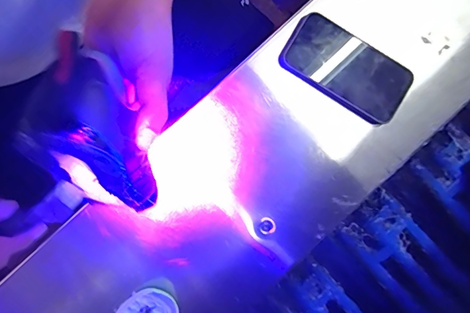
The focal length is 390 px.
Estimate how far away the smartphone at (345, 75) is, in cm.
50.6
